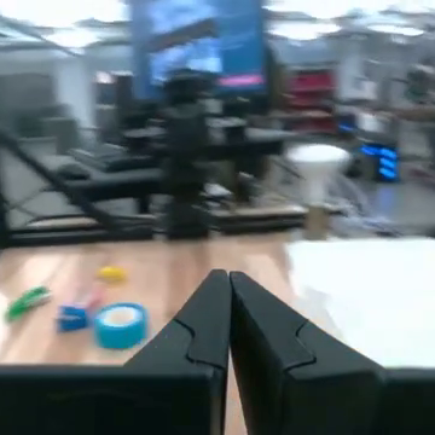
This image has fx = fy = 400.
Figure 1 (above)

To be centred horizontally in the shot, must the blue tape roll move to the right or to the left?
right
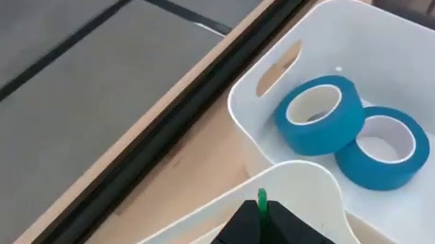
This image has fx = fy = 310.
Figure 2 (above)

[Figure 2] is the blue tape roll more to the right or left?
right
